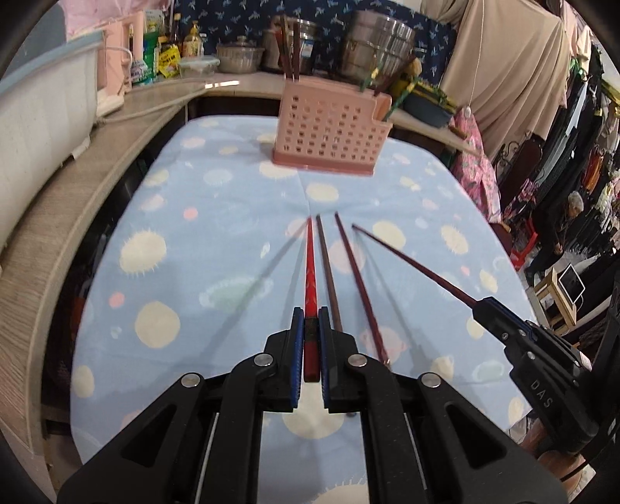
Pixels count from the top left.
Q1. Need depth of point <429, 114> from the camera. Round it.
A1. 0.73 m

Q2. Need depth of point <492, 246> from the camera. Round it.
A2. 0.38 m

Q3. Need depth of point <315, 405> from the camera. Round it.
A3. 0.17 m

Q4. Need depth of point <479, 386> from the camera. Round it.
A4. 0.20 m

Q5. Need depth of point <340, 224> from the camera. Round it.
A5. 0.31 m

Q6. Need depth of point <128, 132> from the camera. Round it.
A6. 0.26 m

